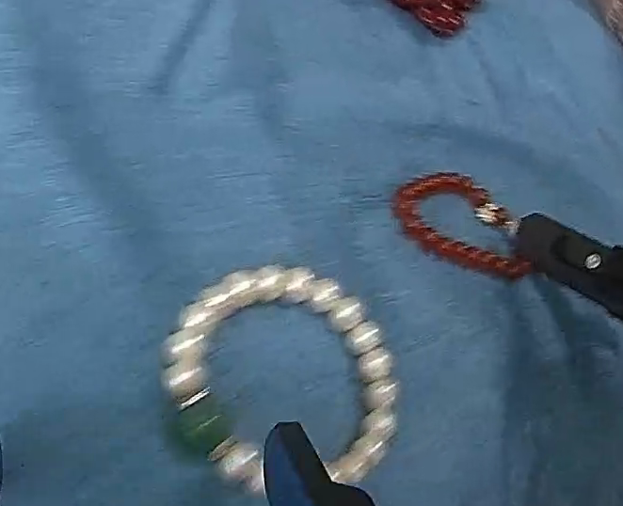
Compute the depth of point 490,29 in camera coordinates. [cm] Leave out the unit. 33
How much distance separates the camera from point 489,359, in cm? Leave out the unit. 21
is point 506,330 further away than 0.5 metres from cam No
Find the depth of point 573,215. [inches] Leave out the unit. 11
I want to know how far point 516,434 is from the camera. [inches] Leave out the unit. 8
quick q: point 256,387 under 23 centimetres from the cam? Yes
